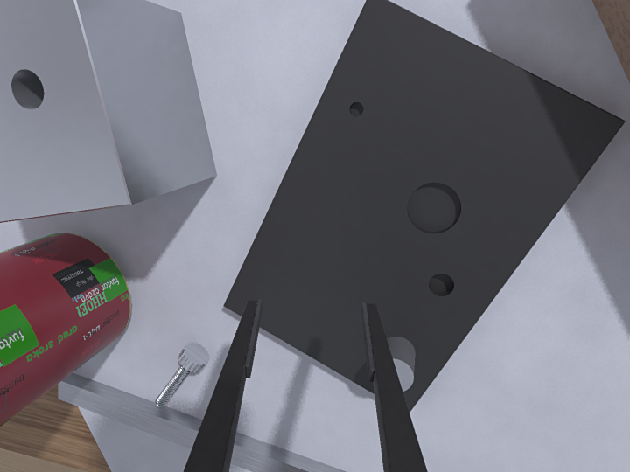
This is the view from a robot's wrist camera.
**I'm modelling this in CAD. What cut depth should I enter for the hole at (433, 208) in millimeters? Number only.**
3

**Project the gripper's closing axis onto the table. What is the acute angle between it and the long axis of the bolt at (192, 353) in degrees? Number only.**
56

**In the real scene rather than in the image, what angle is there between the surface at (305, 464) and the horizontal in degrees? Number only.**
90

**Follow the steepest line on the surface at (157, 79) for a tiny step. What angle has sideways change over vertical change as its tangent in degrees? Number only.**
0

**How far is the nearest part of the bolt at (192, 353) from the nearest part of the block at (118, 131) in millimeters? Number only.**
82

